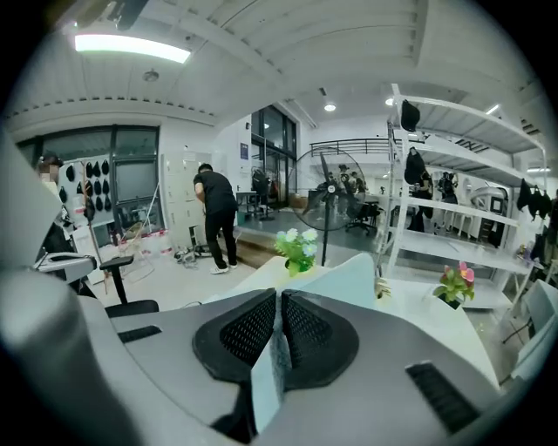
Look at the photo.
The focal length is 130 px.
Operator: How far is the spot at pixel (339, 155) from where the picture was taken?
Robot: That's 106.9 centimetres.
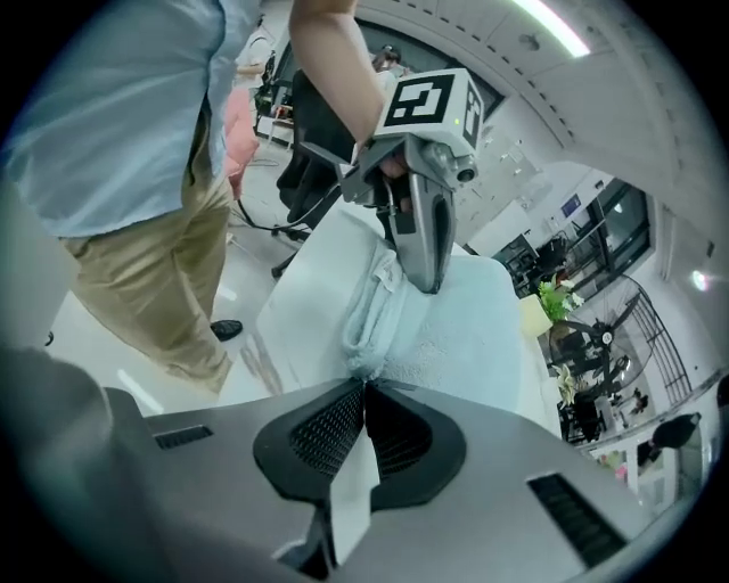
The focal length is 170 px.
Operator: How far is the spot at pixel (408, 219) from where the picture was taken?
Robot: That's 13.1 centimetres.
